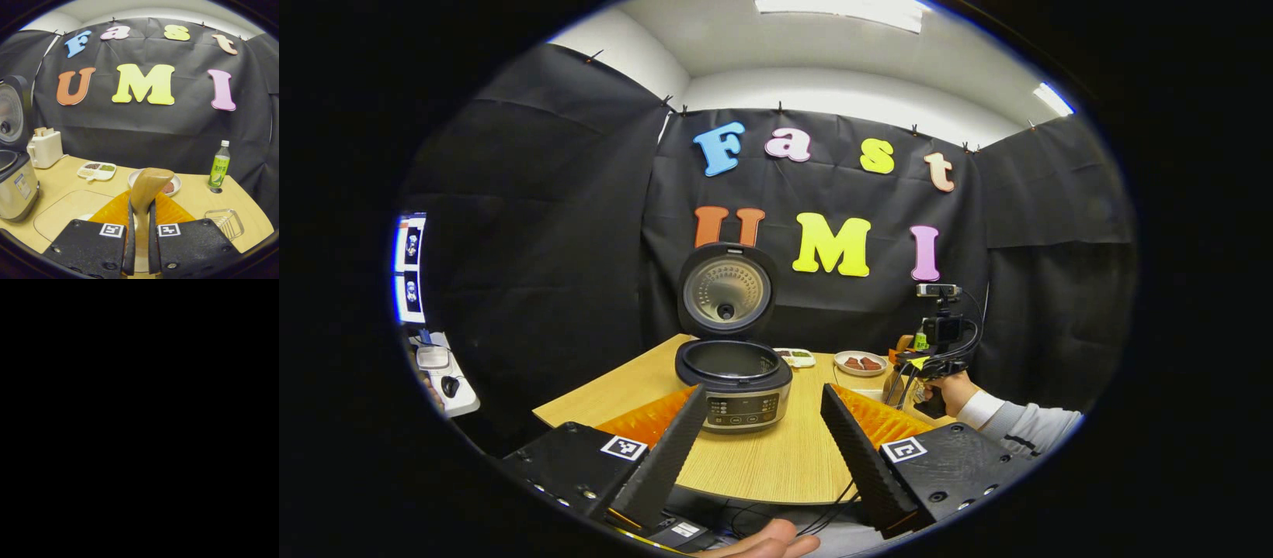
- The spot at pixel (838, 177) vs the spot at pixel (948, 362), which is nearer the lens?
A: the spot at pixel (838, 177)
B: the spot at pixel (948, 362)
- B: the spot at pixel (948, 362)
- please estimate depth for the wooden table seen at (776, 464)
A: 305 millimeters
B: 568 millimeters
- A: 305 millimeters
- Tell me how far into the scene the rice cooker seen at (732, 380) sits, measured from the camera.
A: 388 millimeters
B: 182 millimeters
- A: 388 millimeters
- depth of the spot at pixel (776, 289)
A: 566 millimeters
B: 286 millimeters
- A: 566 millimeters
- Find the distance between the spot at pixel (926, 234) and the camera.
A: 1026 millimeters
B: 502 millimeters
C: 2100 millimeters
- A: 1026 millimeters
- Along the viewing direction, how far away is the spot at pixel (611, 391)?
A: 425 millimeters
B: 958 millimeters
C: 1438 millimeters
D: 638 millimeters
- A: 425 millimeters
